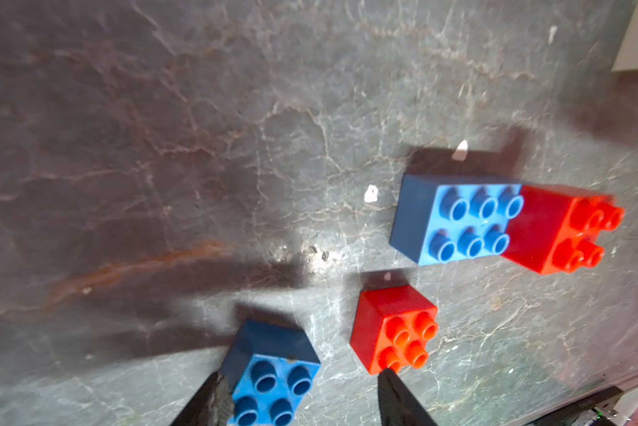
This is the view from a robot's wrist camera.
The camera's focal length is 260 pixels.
Does the square red brick at x=568, y=228 appear on the right-hand side relative to the gripper?
Answer: yep
Which way is the long blue lego brick at x=453, y=222 from the fingertips, left or right, and how far? Reply in plain English.
Answer: The left/right displacement of the long blue lego brick at x=453, y=222 relative to the tool tip is 60mm to the right.
Please check if the fingers are aligned to the loose red square at x=394, y=330 within 50mm.
Answer: yep
Give the fingertip-relative position of the square blue brick at x=270, y=391, gripper frame. Reply in plain English.
Answer: The end effector reaches the square blue brick at x=270, y=391 with its fingertips after moving 12mm to the left, 3mm down and 0mm back.
Along the gripper frame's vertical axis, how far is the long blue lego brick at x=453, y=222 from where the gripper points? Reply in plain English.
Answer: The gripper's vertical error to the long blue lego brick at x=453, y=222, expressed in its own frame, is 44mm up.
